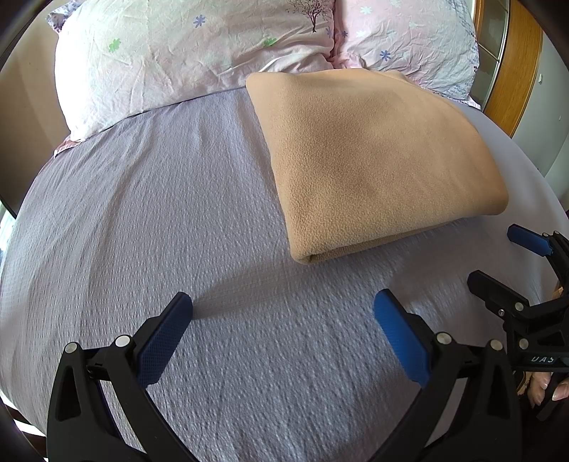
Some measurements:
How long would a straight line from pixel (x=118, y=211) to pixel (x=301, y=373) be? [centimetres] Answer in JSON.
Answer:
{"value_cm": 18.3}
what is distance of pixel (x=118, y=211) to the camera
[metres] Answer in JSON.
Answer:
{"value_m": 0.149}
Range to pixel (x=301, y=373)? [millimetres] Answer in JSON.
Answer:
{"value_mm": 88}
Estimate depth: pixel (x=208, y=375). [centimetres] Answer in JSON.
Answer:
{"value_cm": 8.7}
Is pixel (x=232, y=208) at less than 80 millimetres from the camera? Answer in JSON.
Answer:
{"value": false}
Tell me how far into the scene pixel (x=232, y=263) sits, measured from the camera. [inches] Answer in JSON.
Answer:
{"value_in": 4.8}
